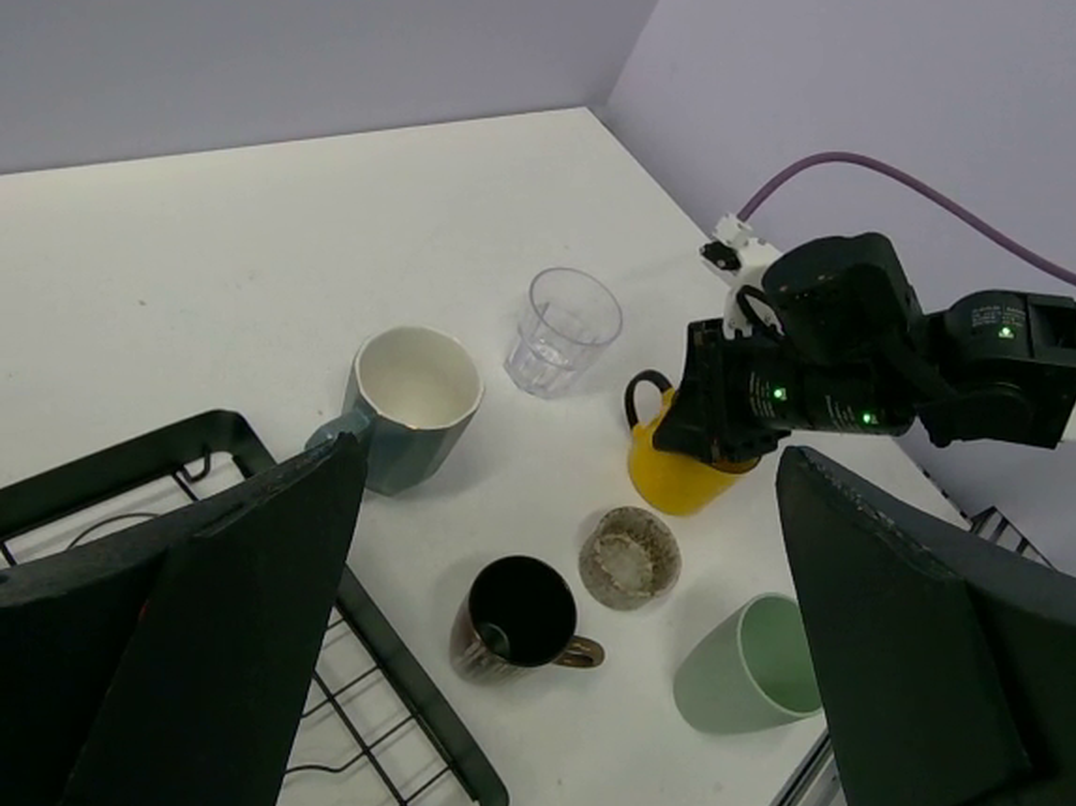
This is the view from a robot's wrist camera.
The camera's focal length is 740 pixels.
If the pale green tumbler's image x-coordinate (increasing rightward) were mistakenly reported using the grey mug at (415,392)'s, would the value be too small or too large? Too small.
To set a block down between the pale green tumbler and the black mug at (514,626) in the image, which side of the pale green tumbler should it go on, right or left? Left.
In this photo, which way should my eyes move to go from the yellow mug at (672,482) to the grey mug at (415,392), left or right? Left.
If the screen darkens row by row starting at the top, which of the pale green tumbler or the grey mug at (415,392) goes dark first? The grey mug.
